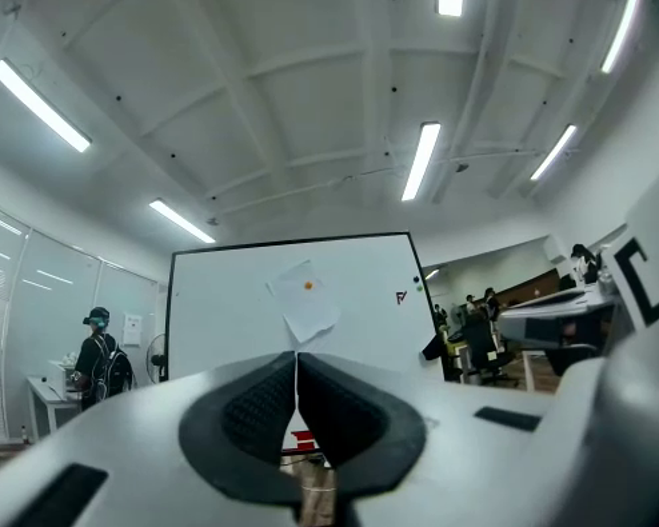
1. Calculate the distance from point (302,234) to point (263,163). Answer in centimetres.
188.9cm.
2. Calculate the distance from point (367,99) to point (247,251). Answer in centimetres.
257.2cm.
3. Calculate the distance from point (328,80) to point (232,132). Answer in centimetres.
147.5cm.
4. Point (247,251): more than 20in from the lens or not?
Yes.
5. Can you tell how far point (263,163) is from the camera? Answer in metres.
2.979m.
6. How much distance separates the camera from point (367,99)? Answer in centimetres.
215.8cm.
